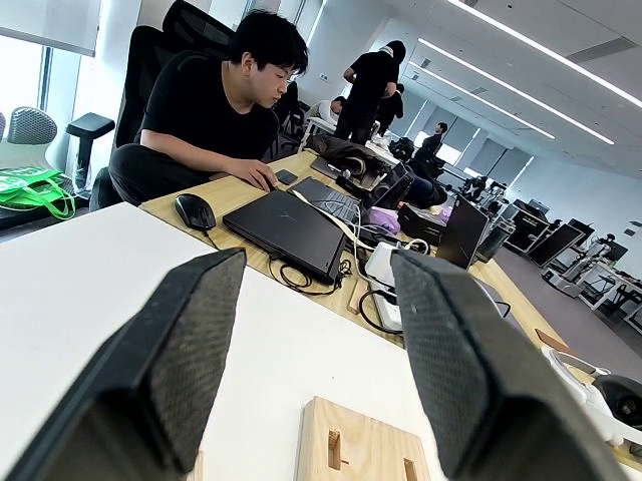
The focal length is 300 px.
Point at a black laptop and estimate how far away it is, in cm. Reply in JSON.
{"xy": [277, 222], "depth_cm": 69.1}
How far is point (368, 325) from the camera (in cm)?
55.6
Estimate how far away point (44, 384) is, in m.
0.25
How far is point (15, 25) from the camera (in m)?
1.01
